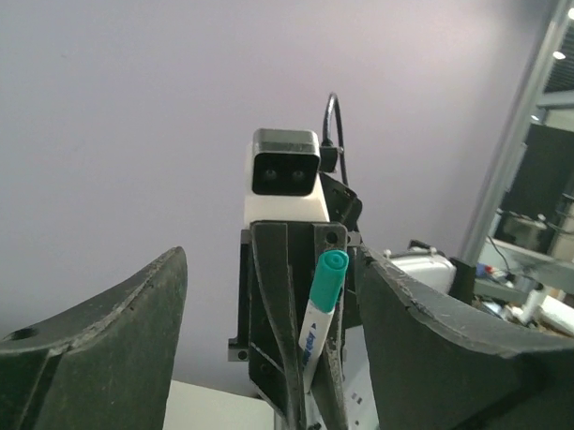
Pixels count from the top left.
the teal cap fingertip range (cm) ... 3
